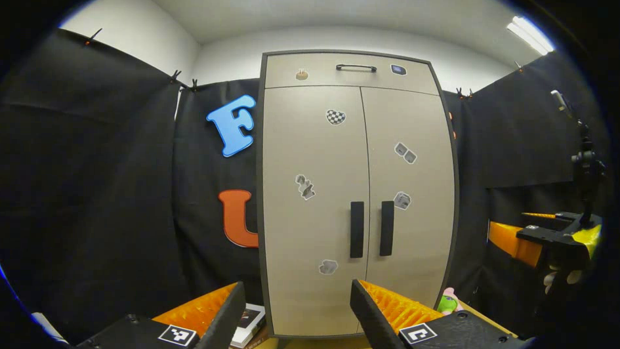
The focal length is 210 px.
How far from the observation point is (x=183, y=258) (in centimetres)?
83.6

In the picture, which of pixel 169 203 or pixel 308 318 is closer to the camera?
pixel 308 318

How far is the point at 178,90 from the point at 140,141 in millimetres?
425

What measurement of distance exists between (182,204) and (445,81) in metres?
2.120

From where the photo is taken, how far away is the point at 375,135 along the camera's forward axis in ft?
1.631

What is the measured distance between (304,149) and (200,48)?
6.535 feet

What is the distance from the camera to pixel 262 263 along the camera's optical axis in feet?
1.515

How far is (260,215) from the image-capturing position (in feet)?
1.540

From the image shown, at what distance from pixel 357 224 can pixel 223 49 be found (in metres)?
1.997

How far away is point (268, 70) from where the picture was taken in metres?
0.525

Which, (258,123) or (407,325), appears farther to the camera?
(258,123)

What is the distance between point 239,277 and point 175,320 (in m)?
1.002

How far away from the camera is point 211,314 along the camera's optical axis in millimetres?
84

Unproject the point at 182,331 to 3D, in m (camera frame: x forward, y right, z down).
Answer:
(0.054, -0.057, 0.078)

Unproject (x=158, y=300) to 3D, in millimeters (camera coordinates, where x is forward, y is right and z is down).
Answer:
(577, -670, 612)

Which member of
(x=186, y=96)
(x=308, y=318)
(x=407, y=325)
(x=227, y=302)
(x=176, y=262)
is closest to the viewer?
(x=407, y=325)

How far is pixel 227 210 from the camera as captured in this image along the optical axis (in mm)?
934

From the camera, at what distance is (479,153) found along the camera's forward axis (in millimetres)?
929

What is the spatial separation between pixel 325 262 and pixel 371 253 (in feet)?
0.384

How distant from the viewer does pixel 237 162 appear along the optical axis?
0.980 m

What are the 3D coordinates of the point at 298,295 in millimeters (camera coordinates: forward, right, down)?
(458, -26, 353)

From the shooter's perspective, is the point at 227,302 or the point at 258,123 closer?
the point at 227,302

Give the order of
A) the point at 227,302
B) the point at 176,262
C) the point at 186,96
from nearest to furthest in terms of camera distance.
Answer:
the point at 227,302
the point at 176,262
the point at 186,96
